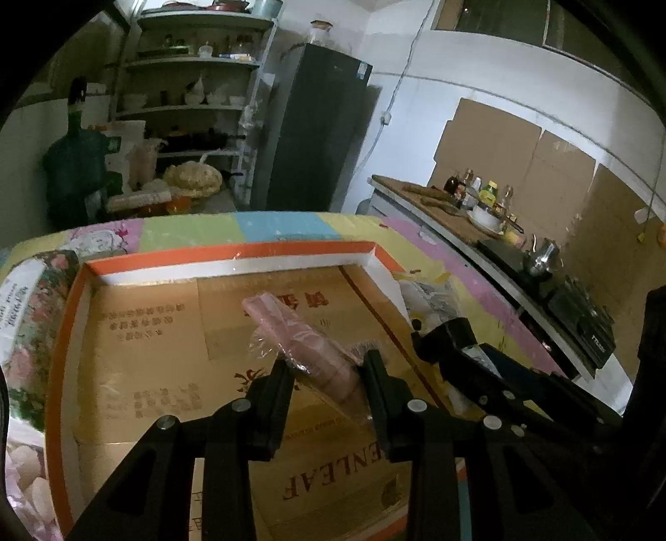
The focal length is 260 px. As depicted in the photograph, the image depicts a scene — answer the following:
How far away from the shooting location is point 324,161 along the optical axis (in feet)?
5.855

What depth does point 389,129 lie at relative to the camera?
1.580 metres

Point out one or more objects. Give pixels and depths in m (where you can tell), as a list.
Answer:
- floral tissue pack (29, 316)
- pink wrapped roll (304, 346): 0.106 m
- cardboard tray (137, 333): 0.144 m

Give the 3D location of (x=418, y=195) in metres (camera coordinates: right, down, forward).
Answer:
(0.389, -0.421, 1.029)

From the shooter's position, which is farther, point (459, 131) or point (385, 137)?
point (385, 137)

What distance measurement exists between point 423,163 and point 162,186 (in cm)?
148.0

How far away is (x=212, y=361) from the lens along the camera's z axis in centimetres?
15.1

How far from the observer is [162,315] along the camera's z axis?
0.164m

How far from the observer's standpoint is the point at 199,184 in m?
0.921

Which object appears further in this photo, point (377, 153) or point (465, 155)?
point (377, 153)

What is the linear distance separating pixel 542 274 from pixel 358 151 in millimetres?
1742

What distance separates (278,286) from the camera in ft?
0.741

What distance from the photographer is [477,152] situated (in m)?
1.078

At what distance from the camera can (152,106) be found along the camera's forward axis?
3.449 ft

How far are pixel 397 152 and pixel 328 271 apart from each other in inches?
66.74

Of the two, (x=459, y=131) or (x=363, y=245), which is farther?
(x=459, y=131)

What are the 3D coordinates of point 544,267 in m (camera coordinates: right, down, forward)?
(0.682, -0.074, 0.601)

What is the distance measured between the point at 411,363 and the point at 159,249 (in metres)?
0.271
